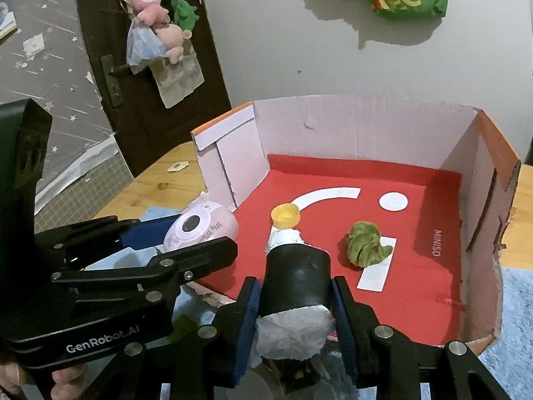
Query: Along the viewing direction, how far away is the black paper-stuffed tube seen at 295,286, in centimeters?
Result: roughly 10.6 cm
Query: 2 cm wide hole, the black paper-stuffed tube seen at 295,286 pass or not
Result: no
